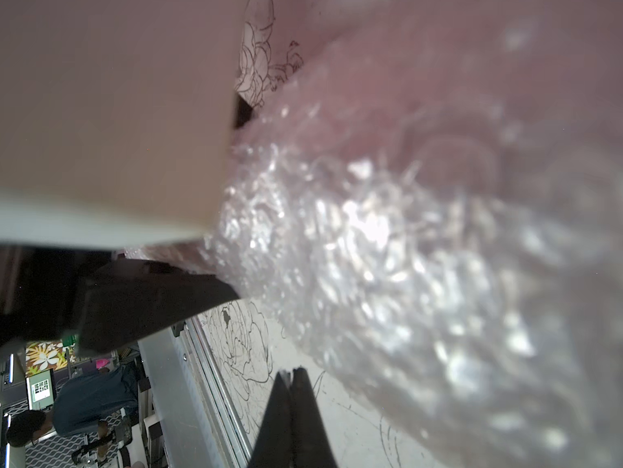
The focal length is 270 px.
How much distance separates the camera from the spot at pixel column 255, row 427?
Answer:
9.2 inches
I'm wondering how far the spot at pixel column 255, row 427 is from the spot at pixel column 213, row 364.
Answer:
3.5 inches
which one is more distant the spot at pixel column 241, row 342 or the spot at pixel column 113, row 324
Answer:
The spot at pixel column 241, row 342
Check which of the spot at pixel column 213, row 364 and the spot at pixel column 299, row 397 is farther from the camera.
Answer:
The spot at pixel column 213, row 364
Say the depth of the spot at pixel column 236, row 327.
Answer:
9.3 inches
